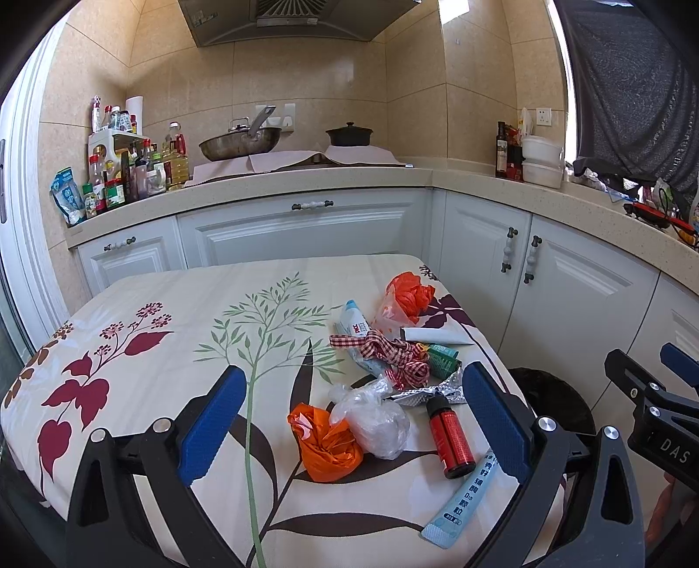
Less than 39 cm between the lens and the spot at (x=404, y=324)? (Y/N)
Y
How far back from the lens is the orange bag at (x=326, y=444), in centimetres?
approximately 15.9 cm
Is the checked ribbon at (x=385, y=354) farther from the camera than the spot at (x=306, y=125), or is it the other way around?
the spot at (x=306, y=125)
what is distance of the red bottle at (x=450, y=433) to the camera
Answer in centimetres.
approximately 17.0 cm
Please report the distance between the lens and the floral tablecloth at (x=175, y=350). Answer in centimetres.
approximately 28.3 cm
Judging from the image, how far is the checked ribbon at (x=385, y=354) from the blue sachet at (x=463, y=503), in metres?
approximately 0.147 m
